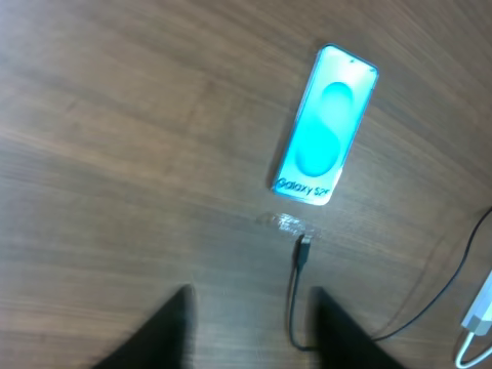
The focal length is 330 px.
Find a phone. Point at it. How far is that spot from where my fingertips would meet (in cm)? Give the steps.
Where the fingertips would meet: pixel (253, 303), depth ≈ 9.5 cm
Phone: pixel (343, 75), depth ≈ 31.0 cm
Forward = object depth - fingertip depth = 31.0 - 9.5 = 21.5 cm
Right of the fingertips ≈ 8.2 cm
Down from the fingertips ≈ -13.7 cm
Straight-line distance = sqrt(forward^2 + right^2 + down^2) = sqrt(21.5^2 + 8.2^2 + (-13.7)^2) = 26.8 cm
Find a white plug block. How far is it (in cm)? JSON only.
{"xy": [485, 311], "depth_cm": 56.7}
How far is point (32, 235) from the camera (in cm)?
25.2
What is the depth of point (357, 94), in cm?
32.3
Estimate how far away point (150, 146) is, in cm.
26.8
